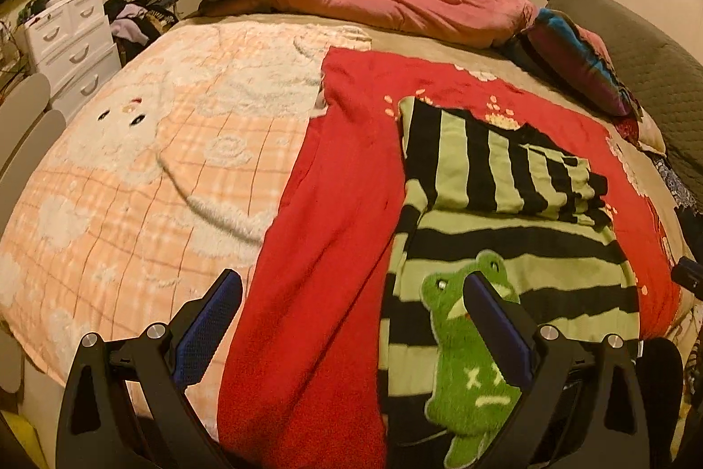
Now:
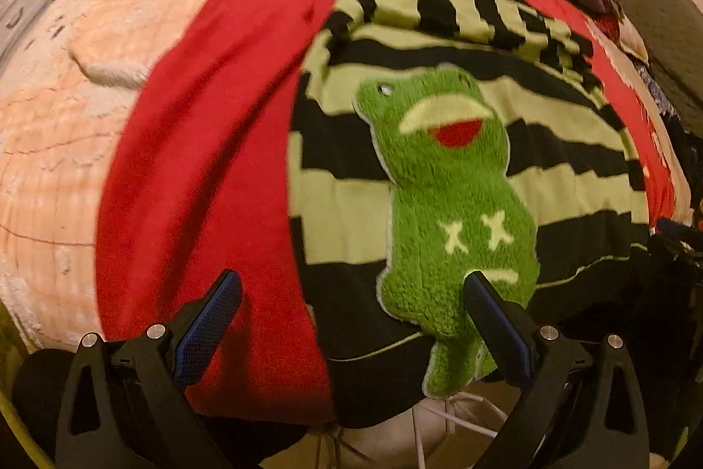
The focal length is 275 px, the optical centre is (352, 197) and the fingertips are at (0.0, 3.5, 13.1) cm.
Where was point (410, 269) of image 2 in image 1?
[445, 398]
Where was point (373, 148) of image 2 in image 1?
[431, 327]
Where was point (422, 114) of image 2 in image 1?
[463, 304]
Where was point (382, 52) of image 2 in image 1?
[439, 240]
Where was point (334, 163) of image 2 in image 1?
[406, 337]
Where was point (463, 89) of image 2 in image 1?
[492, 277]
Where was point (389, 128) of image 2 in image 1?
[441, 316]
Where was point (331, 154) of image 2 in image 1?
[405, 331]
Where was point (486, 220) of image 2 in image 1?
[494, 367]
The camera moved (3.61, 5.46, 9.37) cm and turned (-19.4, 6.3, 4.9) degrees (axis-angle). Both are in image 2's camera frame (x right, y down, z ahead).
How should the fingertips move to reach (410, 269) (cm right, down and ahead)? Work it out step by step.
Match in image 1: (445, 398)
Lens distortion: too large to triangulate
Depth ≈ 12.1 cm
Right of the camera = (x - centre x) * depth / focal length = (410 - 352) * 12.1 / 275 = 2.6 cm
Down from the camera = (y - centre y) * depth / focal length = (269 - 197) * 12.1 / 275 = 3.2 cm
From the fingertips = (right, down, depth) - fingertips = (2.6, 3.2, 12.1) - (0.0, 3.5, 13.1) = (2.6, -0.3, -1.0) cm
Would the fingertips close on that exact spot? maybe
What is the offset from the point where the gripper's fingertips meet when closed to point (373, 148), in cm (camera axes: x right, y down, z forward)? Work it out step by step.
Match in image 1: (431, 327)
Lens distortion: too large to triangulate
Depth ≈ 14.5 cm
Right of the camera = (x - centre x) * depth / focal length = (373 - 352) * 14.5 / 275 = 1.1 cm
Down from the camera = (y - centre y) * depth / focal length = (148 - 197) * 14.5 / 275 = -2.6 cm
From the fingertips = (right, down, depth) - fingertips = (1.1, -2.6, 14.5) - (0.0, 3.5, 13.1) = (1.1, -6.1, 1.4) cm
Would the fingertips close on that exact spot? no
